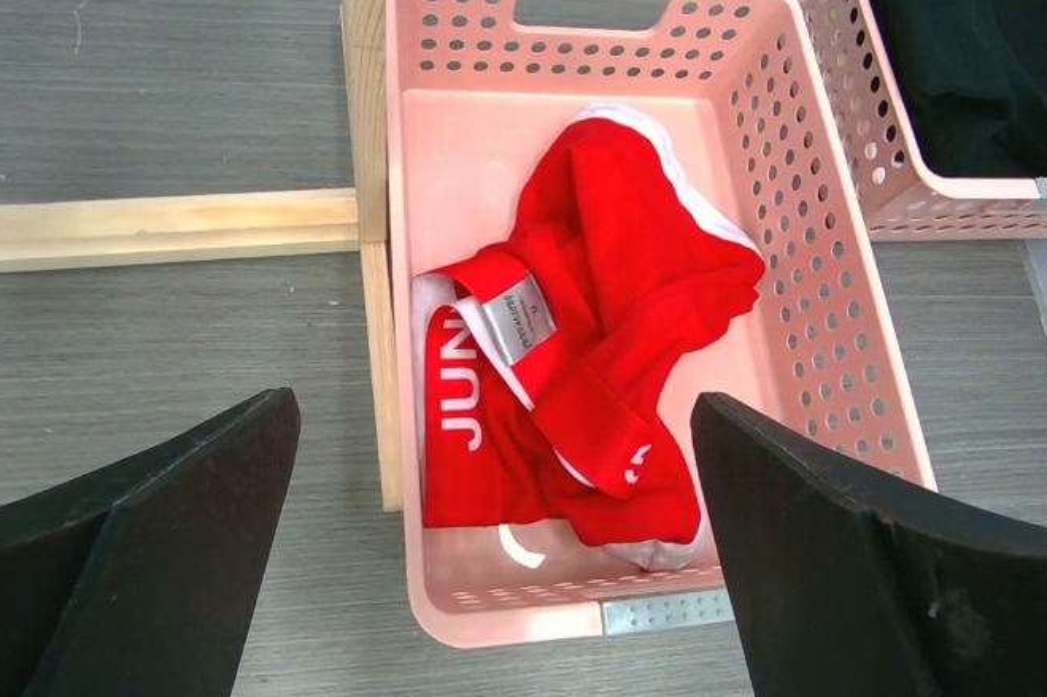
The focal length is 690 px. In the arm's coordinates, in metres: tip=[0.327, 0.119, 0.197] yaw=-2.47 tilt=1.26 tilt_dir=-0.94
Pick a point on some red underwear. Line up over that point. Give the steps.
Red underwear: at (587, 365)
Where the gripper would land: (443, 508)
Offset right in the picture ≈ 0.058 m
Offset up in the picture ≈ 0.056 m
Picture right, in the arm's axes = (cos(yaw), sin(yaw)) = (cos(-2.47), sin(-2.47)) = (-0.783, -0.622)
Picture up, in the arm's axes = (-sin(yaw), cos(yaw)) = (0.622, -0.783)
Move = offset right × picture right + offset up × picture up = 0.058 × (-0.783, -0.622) + 0.056 × (0.622, -0.783) = (-0.011, -0.080) m
Target = tip + move = (0.327, 0.119) + (-0.011, -0.080) = (0.316, 0.039) m
Length of the move = √((-0.011)² + (-0.080)²) = 0.081 m
Lined up before the move (within 0.02 m)? 0.081 ≥ 0.02, so no
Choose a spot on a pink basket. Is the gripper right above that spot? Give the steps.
Pink basket: at (823, 331)
Where the gripper would land: (443, 508)
Offset right in the picture ≈ 0.177 m
Offset up in the picture ≈ 0.080 m
Picture right, in the arm's axes = (cos(yaw), sin(yaw)) = (cos(-2.47), sin(-2.47)) = (-0.783, -0.622)
Picture up, in the arm's axes = (-sin(yaw), cos(yaw)) = (0.622, -0.783)
Move = offset right × picture right + offset up × picture up = 0.177 × (-0.783, -0.622) + 0.080 × (0.622, -0.783) = (-0.089, -0.173) m
Target = tip + move = (0.327, 0.119) + (-0.089, -0.173) = (0.238, -0.054) m
Length of the move = √((-0.089)² + (-0.173)²) = 0.195 m
Lined up (within 0.02 m)? 0.195 ≥ 0.02, so no
